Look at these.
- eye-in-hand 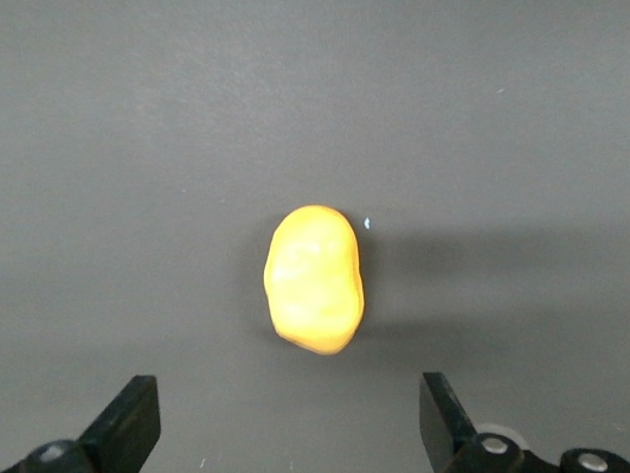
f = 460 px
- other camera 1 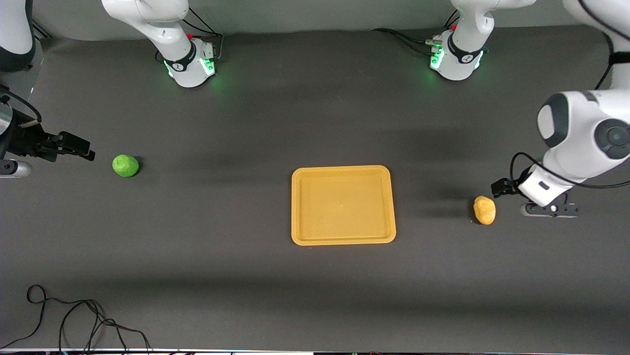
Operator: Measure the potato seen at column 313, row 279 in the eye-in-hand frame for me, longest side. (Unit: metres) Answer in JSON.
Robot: {"result_m": 0.092}
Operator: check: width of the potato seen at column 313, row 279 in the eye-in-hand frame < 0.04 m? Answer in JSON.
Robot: {"result": false}
